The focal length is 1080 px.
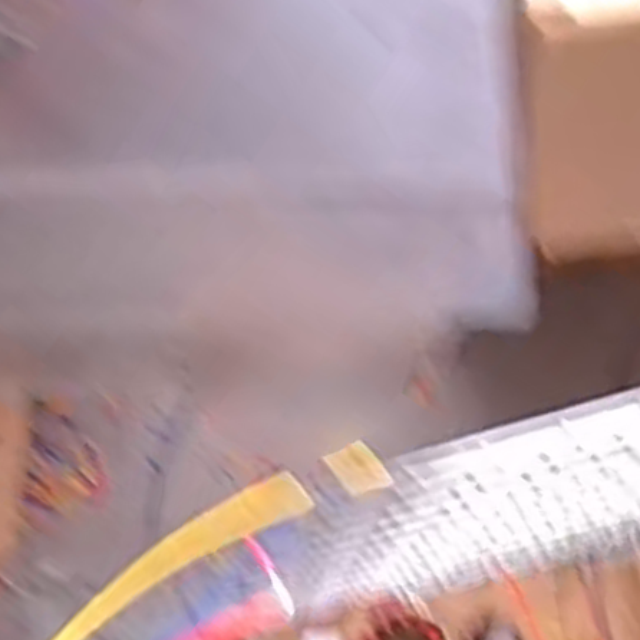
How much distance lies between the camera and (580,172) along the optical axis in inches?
37.97

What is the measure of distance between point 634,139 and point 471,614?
0.474m

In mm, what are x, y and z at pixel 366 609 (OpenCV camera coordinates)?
(45, 283, 1043)

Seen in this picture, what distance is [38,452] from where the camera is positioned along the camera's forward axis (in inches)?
46.84

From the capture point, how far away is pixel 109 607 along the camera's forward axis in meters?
0.349

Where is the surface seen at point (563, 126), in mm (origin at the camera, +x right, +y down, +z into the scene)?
(203, -161, 945)

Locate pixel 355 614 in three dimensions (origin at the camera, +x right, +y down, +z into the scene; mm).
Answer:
(34, 289, 1045)

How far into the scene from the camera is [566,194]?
97.4cm

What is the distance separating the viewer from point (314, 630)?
1050 mm

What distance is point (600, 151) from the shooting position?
0.958m

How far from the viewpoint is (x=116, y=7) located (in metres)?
0.656

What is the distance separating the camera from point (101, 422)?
1.218 meters

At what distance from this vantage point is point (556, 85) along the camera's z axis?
0.927 m
